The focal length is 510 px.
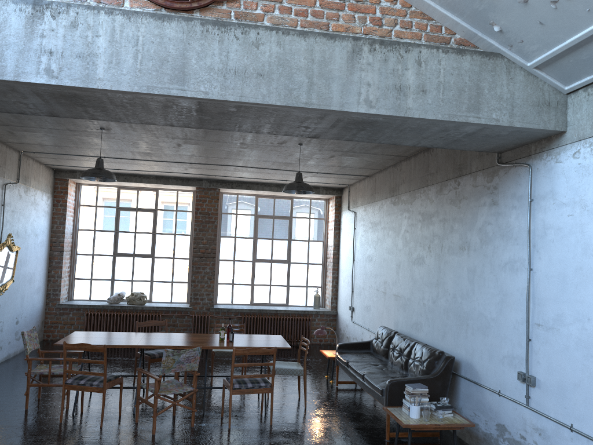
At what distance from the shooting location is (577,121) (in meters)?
4.61

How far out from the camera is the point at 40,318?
11.4 meters

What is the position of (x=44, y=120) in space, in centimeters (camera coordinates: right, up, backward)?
(-353, 142, -719)

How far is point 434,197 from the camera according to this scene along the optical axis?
752 cm

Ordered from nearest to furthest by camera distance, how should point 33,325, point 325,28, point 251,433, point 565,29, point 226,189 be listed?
point 565,29 < point 325,28 < point 251,433 < point 33,325 < point 226,189

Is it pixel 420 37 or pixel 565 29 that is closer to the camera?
pixel 565 29

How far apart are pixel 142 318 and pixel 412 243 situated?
6770 millimetres

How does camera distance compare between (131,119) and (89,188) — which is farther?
(89,188)

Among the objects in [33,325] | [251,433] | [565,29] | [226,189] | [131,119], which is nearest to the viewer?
[565,29]

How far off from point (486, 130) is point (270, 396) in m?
5.15

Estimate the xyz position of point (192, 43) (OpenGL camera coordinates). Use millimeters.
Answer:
(-853, 1470, -4213)

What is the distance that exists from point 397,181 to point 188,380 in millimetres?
4941

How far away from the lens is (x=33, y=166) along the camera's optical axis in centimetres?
1045

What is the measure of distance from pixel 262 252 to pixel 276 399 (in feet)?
19.6

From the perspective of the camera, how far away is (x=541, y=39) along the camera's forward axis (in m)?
4.27

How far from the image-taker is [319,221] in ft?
44.8

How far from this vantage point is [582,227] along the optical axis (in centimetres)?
447

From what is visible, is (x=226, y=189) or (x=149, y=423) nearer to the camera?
(x=149, y=423)

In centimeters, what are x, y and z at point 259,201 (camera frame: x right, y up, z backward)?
(-98, 55, -1341)

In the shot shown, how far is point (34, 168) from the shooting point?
1049 cm

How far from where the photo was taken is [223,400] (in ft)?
22.2

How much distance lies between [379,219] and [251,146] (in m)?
3.08

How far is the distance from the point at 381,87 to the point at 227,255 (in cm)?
931
